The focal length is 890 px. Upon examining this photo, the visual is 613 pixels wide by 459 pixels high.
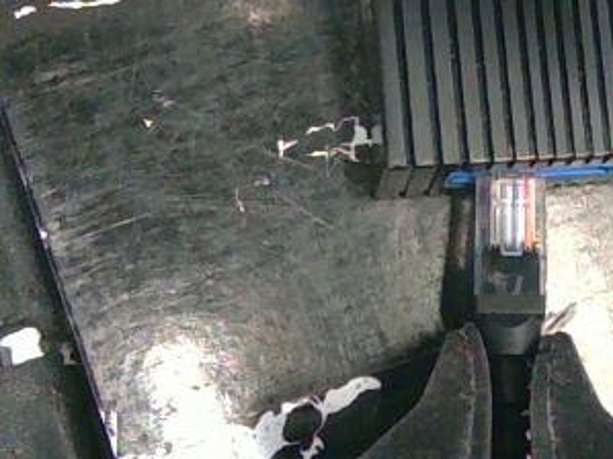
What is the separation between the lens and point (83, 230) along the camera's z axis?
0.535 feet

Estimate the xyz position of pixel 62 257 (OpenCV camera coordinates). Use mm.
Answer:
(-39, 5, 163)

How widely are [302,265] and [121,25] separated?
0.170 ft

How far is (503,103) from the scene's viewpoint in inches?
5.31

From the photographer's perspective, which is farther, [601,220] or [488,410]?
[601,220]

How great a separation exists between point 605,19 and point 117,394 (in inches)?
3.98

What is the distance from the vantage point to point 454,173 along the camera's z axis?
0.141m

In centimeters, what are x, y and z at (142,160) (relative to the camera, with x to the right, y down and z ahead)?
(-2.7, -1.2, 16.3)

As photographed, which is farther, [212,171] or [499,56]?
[212,171]

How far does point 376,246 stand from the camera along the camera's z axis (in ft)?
0.523

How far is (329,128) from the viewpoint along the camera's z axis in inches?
6.38

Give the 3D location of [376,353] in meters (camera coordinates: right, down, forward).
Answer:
(0.013, 0.022, 0.158)

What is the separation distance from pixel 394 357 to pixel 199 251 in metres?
0.038

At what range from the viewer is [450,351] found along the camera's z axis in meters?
0.131

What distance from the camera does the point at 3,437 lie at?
16.2 centimetres

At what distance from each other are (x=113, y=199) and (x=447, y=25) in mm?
65

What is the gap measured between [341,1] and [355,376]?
6.7 centimetres

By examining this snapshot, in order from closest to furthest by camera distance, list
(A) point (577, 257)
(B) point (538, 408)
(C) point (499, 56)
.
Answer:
(B) point (538, 408)
(C) point (499, 56)
(A) point (577, 257)

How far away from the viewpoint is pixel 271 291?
160mm

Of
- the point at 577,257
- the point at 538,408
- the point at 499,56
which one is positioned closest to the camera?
the point at 538,408

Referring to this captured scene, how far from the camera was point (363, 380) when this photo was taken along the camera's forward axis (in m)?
0.157

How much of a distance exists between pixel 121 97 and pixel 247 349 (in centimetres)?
4.8
